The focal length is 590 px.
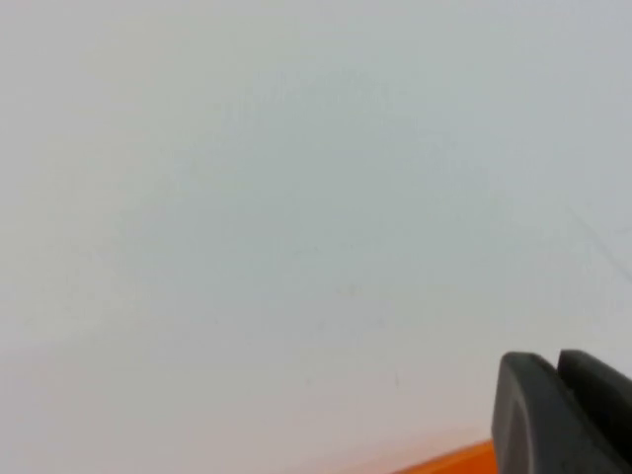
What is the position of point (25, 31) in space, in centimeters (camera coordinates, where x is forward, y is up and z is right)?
(26.3, 9.4, -12.6)

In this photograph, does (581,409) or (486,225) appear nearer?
(581,409)

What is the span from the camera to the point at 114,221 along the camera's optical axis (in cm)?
28.5

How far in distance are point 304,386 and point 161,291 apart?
94mm

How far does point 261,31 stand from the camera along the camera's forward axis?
0.909 ft

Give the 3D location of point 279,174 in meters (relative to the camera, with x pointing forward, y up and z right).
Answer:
(0.287, 0.034, -0.016)

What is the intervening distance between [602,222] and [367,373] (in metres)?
0.151

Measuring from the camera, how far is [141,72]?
27.3cm

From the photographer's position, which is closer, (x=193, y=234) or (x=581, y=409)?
(x=581, y=409)

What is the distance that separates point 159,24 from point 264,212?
97 millimetres

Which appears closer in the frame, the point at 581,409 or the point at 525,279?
the point at 581,409

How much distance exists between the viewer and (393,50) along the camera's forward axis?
28.4 centimetres

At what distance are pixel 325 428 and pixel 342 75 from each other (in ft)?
0.623

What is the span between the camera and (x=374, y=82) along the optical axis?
11.21 inches

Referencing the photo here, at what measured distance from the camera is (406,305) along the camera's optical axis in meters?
0.318

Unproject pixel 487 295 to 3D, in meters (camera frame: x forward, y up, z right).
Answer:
(0.323, -0.028, 0.095)

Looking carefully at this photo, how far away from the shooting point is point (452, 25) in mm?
289

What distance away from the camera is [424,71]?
11.43 inches

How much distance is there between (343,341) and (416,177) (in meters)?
0.095

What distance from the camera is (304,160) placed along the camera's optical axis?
0.286m
